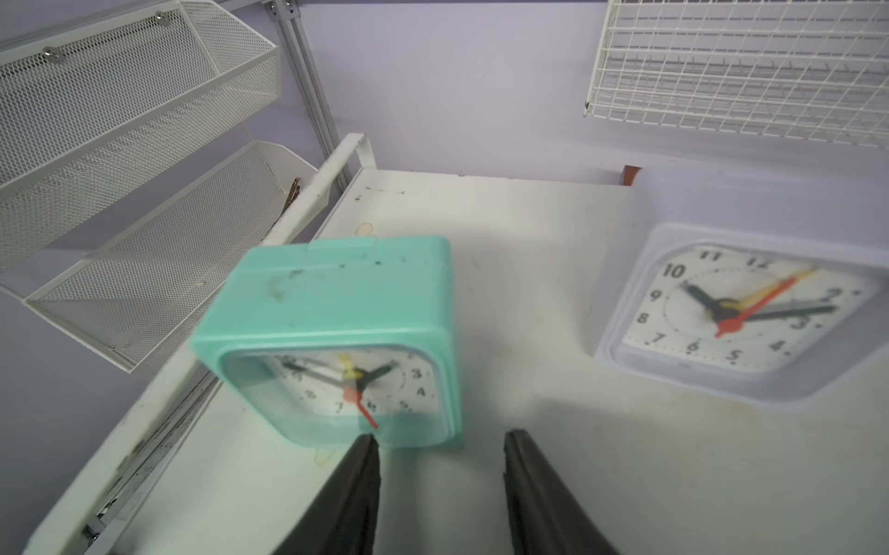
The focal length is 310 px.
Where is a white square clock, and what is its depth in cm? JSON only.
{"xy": [742, 292], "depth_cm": 8.5}
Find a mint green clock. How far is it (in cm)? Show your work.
Location: (325, 330)
Endpoints: (195, 351), (453, 339)
Apparent span = √((453 − 195)² + (351 − 339)²) = 258 px
Physical span ≈ 5.6 cm
Depth = focal length × physical span / apparent span = 310 × 5.6 / 258 = 6.7 cm
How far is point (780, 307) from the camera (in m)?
0.08
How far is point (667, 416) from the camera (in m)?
0.10
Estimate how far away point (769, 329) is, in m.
0.09
